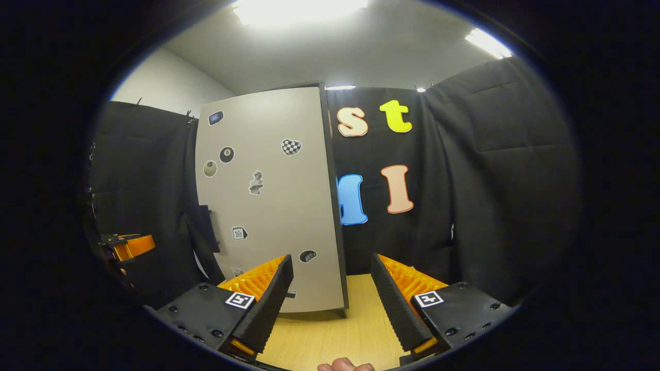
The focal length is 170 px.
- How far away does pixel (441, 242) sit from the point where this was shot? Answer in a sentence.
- From the look of it, pixel (441, 242) is 31.9 inches from the camera.
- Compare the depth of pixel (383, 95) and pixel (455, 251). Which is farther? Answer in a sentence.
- Seen from the camera, of pixel (383, 95) and pixel (455, 251) the further one is pixel (383, 95).
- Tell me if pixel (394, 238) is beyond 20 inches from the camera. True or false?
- True
